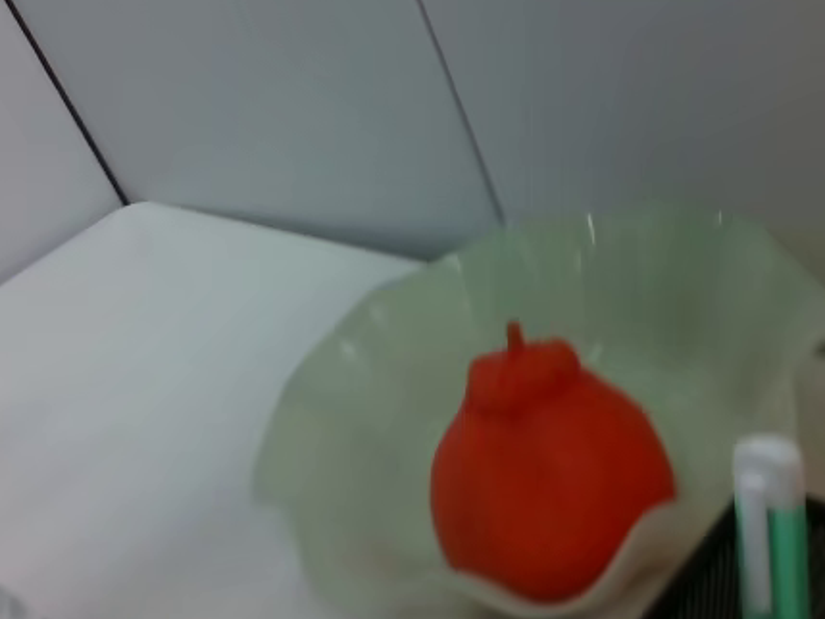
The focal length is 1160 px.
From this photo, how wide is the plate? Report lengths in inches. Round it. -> 8 inches
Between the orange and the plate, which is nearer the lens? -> the orange
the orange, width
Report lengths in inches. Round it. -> 3 inches
